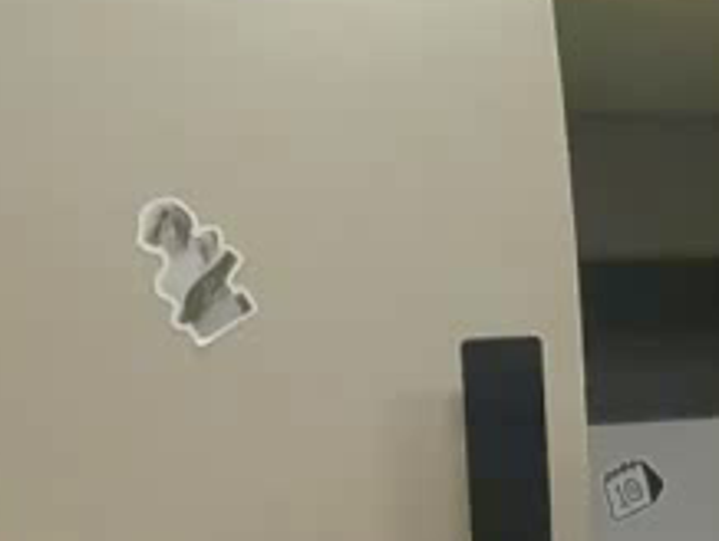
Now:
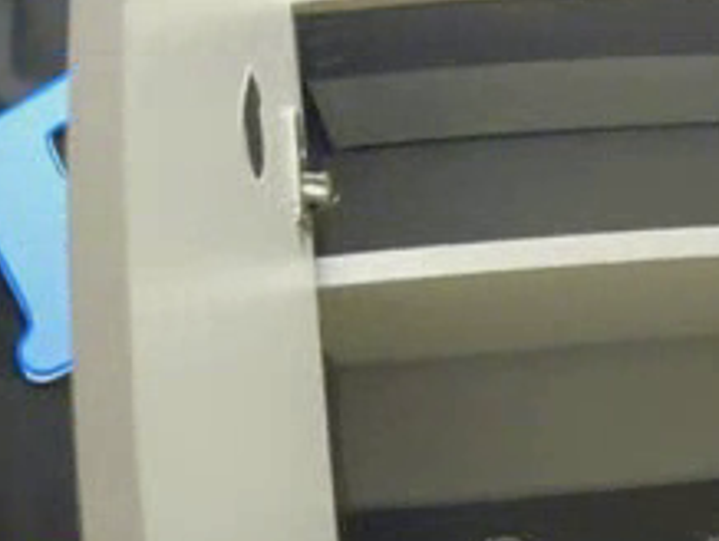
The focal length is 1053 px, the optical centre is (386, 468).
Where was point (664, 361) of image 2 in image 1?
hidden
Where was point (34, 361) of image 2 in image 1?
out of view
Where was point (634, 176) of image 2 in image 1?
out of view
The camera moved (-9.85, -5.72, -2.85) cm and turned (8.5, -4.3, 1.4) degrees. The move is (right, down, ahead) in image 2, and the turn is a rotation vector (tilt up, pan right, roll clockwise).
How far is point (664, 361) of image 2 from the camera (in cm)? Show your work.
Match in image 1: hidden, so can't triangulate
Depth by eye: about 74.2 cm
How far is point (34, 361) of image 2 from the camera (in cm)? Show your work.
Match in image 1: out of view, so can't triangulate
Depth by eye: about 96.3 cm
